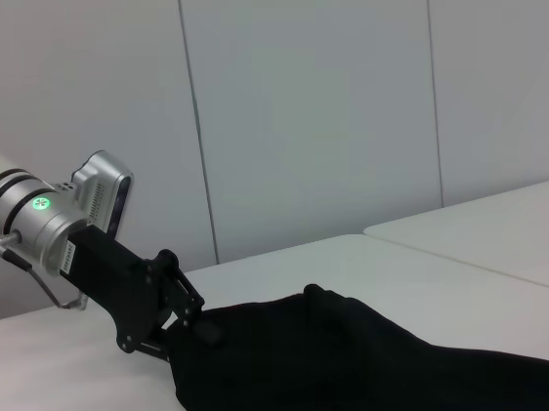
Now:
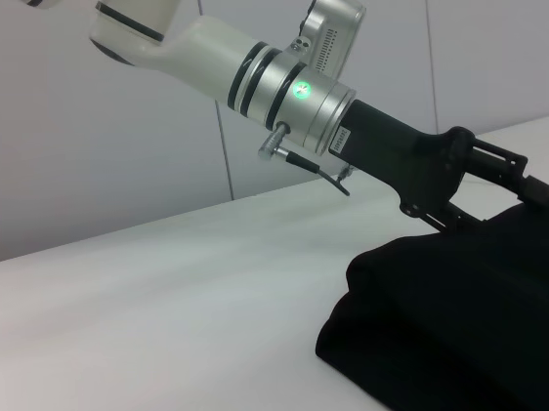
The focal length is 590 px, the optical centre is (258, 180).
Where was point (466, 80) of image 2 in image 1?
[475, 138]
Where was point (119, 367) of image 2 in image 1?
out of view
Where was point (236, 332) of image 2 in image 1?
out of view
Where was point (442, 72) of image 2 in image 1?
[448, 129]
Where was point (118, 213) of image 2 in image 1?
hidden
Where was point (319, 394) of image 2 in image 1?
out of view
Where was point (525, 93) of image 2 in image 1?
[539, 151]
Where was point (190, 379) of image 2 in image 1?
out of view
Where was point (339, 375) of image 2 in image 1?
out of view
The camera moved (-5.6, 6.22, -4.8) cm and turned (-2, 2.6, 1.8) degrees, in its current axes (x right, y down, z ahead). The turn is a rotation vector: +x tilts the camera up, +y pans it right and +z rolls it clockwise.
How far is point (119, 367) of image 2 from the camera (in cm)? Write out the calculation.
Match in image 1: out of view, so can't triangulate
Depth by eye ≈ 40.5 cm
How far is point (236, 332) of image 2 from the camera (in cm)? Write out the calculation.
Match in image 1: out of view, so can't triangulate
Depth by eye ≈ 42.7 cm
